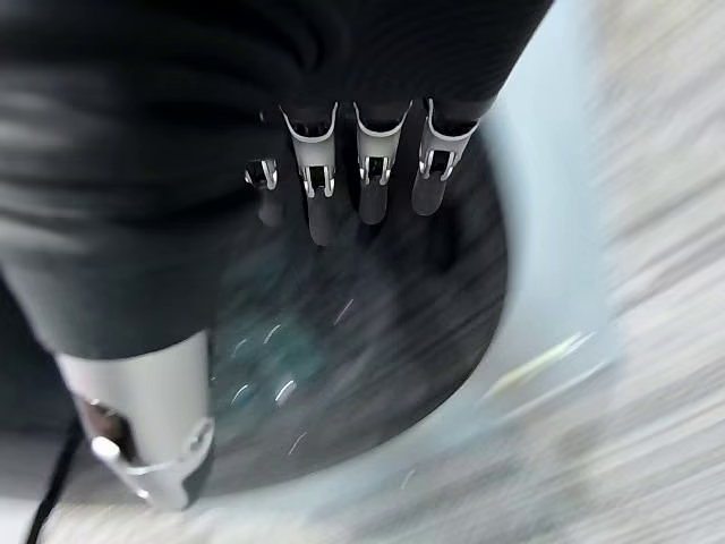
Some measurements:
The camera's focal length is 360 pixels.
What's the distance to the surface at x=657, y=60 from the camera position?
It's roughly 5.6 inches from the lens.
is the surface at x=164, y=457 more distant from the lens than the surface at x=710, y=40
no
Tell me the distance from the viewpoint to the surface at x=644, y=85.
Around 5.7 inches.
